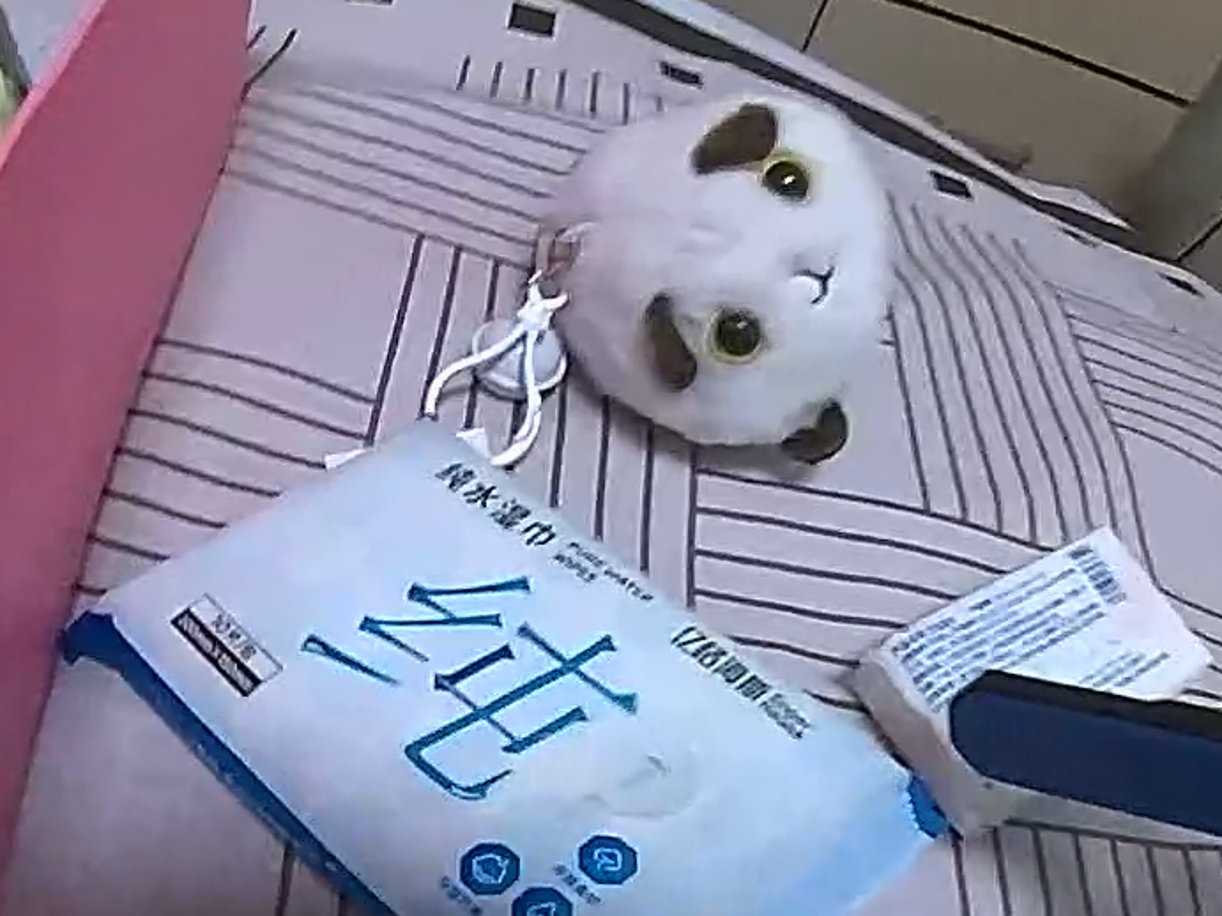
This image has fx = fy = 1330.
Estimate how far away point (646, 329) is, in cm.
25.7
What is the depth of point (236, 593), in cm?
20.3
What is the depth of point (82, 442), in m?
0.195
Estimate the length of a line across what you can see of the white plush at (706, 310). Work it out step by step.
Real span ≈ 7.5 cm
Endpoints: (677, 442), (757, 88)
Span in pixels = √((757 - 677)² + (442 - 88)²) = 363 px
